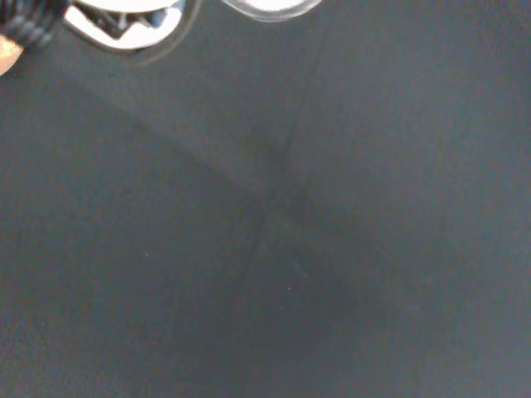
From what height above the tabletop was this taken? roughly 317 mm
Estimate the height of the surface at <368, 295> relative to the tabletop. roughly 0 mm
